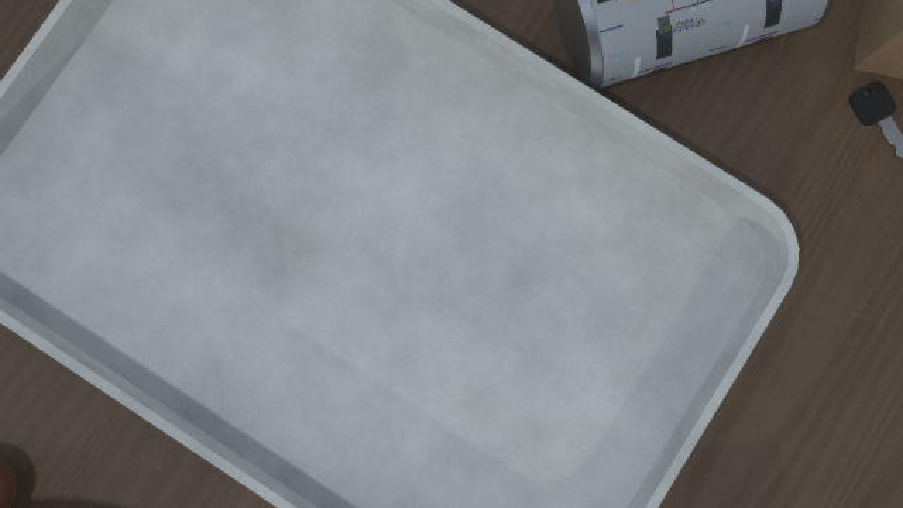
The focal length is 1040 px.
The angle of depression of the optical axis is 82°.
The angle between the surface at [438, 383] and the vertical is 90°.
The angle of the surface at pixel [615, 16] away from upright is 70°.
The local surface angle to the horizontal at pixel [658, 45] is 56°.
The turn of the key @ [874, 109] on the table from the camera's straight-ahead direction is 31°.
